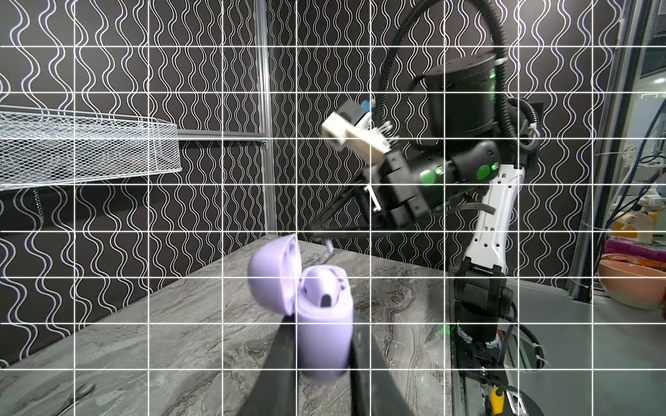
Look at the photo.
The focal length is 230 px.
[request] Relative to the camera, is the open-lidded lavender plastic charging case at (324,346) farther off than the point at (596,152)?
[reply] no
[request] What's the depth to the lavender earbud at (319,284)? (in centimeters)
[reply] 8.0
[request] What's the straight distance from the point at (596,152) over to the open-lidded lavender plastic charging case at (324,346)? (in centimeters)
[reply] 80.0
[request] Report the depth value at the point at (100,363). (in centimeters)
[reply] 42.1
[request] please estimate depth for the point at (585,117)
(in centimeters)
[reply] 55.1
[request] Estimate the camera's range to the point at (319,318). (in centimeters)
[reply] 7.3
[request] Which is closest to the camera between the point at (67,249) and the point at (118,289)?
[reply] point at (67,249)
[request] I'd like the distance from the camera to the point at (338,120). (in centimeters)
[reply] 25.4
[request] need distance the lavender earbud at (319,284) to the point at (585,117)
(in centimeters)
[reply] 80.0
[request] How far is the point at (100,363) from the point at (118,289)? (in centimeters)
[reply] 21.2
